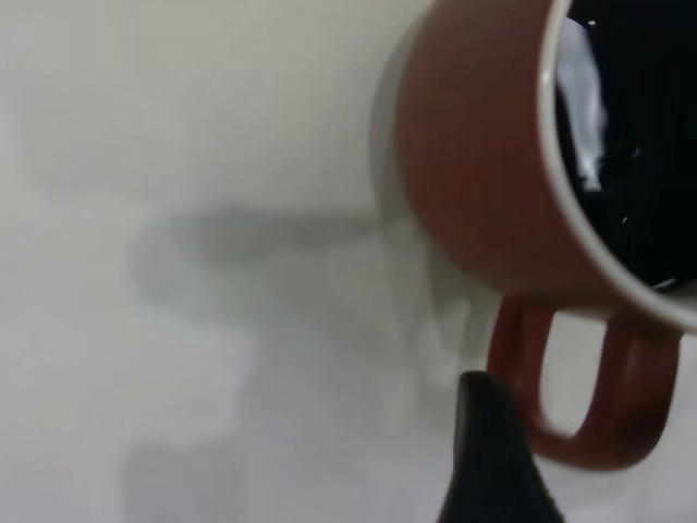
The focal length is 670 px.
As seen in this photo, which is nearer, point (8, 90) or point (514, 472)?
point (514, 472)

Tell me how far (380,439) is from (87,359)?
0.092 meters

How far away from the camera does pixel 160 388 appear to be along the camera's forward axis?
0.201 m

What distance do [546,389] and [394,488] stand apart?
0.058m

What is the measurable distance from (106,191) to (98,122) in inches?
0.76

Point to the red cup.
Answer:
(479, 163)

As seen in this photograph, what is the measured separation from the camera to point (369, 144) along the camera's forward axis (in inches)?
7.90

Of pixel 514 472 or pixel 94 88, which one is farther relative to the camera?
pixel 94 88

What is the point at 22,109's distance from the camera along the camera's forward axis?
187 millimetres

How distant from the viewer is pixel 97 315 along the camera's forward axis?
196mm

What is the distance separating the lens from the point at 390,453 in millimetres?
213

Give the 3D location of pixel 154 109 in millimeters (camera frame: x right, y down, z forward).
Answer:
(-58, -46, 191)

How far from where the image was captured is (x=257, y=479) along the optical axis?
0.209m

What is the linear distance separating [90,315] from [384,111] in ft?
0.345

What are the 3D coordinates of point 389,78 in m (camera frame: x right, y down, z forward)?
(0.010, -0.057, 0.199)

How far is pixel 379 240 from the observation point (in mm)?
205

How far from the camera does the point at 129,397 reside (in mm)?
200

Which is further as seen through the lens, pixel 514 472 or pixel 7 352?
pixel 7 352
